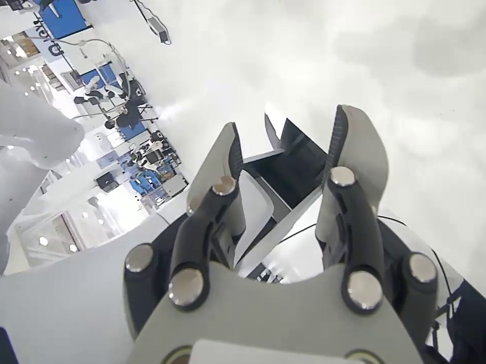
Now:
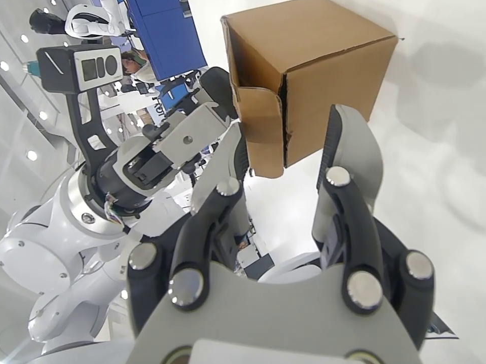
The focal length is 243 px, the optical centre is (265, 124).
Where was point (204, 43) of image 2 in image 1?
out of view
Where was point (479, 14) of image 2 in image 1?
out of view
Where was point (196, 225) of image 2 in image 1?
on the gripper
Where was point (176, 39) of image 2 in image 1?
out of view
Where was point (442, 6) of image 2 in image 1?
out of view
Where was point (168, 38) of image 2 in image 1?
out of view
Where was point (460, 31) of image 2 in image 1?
out of view
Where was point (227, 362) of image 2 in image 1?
on the gripper
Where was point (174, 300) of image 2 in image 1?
on the gripper
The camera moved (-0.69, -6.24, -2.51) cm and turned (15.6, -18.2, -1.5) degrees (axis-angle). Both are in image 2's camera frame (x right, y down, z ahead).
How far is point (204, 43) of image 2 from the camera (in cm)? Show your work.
Match in image 1: out of view, so can't triangulate
Depth by eye ≈ 56.1 cm
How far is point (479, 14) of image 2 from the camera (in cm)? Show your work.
Match in image 1: out of view, so can't triangulate
Depth by eye ≈ 10.5 cm
